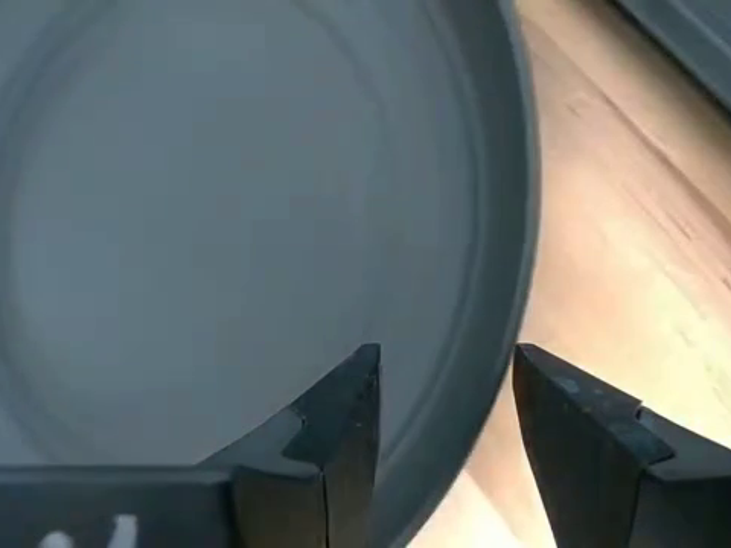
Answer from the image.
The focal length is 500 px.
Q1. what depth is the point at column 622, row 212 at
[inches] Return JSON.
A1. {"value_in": 4.8}

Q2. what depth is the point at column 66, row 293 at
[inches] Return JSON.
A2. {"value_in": 7.3}

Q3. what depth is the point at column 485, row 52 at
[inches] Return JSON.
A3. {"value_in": 5.2}

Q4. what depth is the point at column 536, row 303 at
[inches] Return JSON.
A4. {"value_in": 5.0}

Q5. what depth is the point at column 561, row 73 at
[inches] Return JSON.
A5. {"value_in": 5.1}

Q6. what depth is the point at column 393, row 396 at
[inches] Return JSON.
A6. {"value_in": 5.4}

